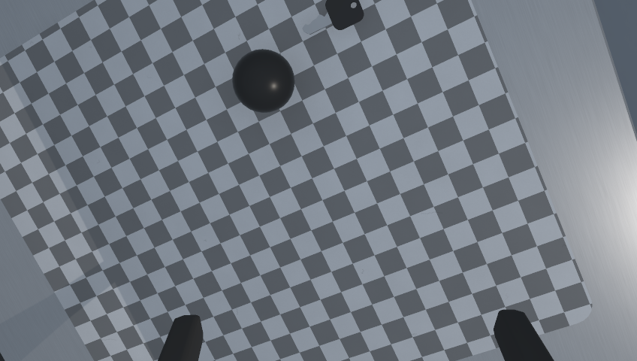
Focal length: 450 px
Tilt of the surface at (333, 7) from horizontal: 0°
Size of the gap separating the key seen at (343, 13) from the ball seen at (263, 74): 0.023 m
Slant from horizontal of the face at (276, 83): 38°
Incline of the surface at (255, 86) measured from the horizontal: 9°
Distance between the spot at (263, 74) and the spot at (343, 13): 0.068 m
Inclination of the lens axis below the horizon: 75°
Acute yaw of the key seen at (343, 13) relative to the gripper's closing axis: 24°
